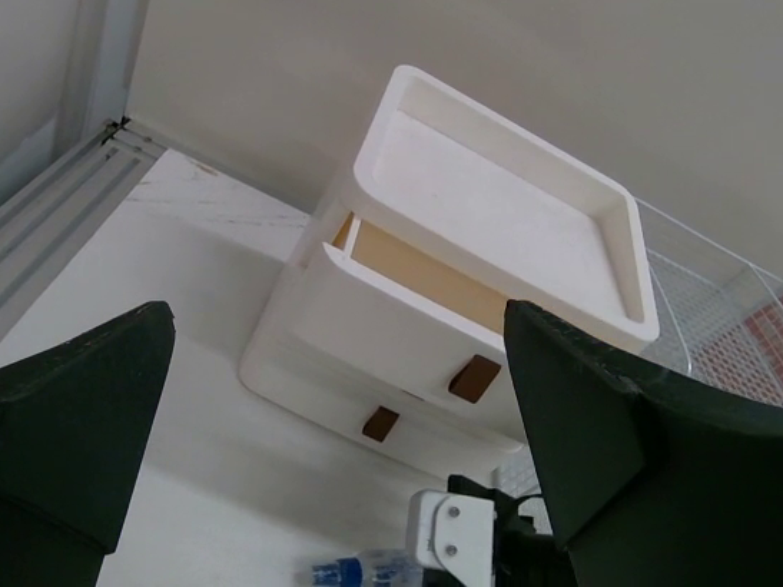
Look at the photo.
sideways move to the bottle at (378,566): 2.4 cm to the right.
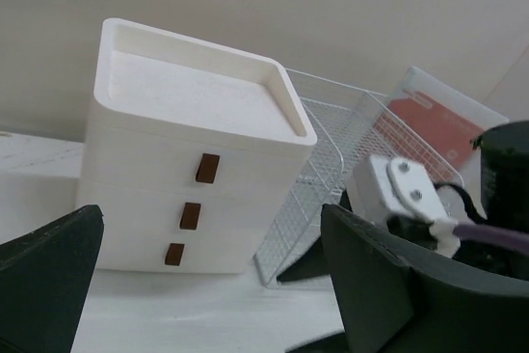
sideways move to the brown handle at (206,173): 1.3 cm to the left.
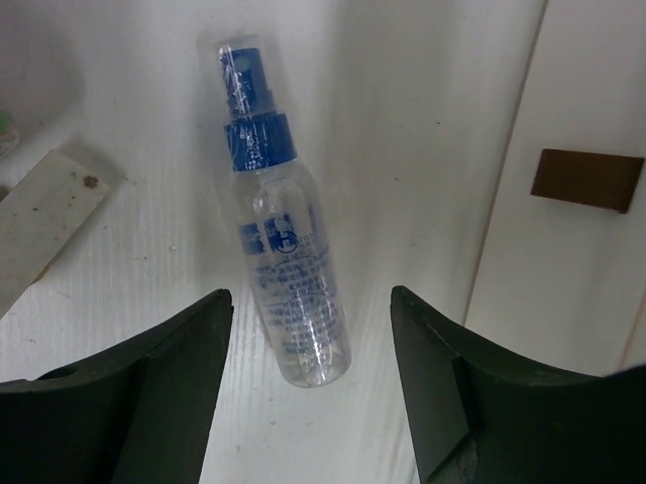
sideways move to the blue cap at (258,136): 1.7 cm to the left.
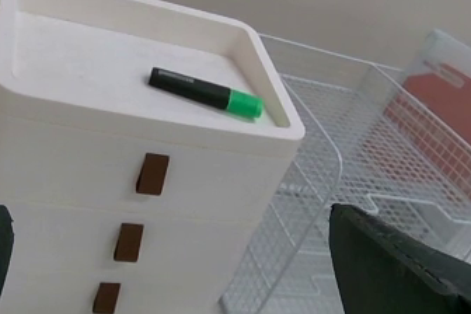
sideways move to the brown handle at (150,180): 2.4 cm to the left.
